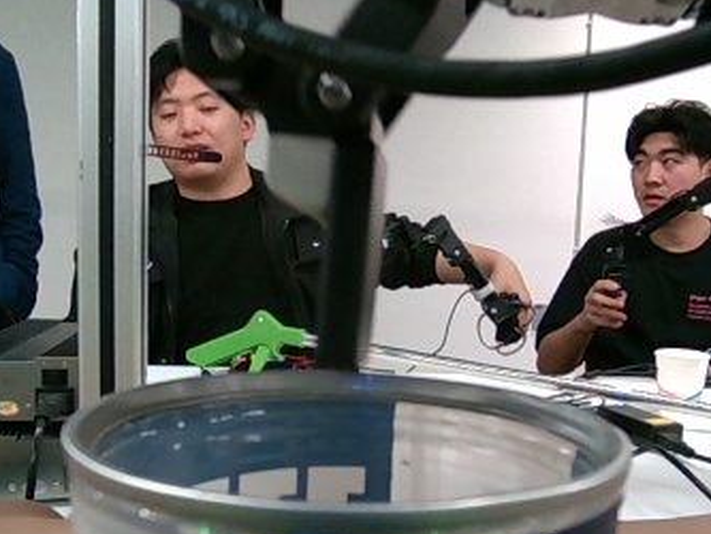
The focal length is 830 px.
| point column 220, row 39 camera depth | 15.1 centimeters |
| point column 609, row 340 depth value | 173.8 centimeters |
| depth difference (point column 588, row 268 farther than point column 184, row 26) | 164.9 centimeters |
| more remote of point column 677, row 257 and point column 534, row 447 | point column 677, row 257 |
| sensor-to-point column 430, row 402 distance | 15.1 centimeters |
| line length point column 534, row 447 to point column 184, row 26 | 9.9 centimeters |
| d(point column 220, row 39, point column 609, row 340) | 169.8 centimeters |
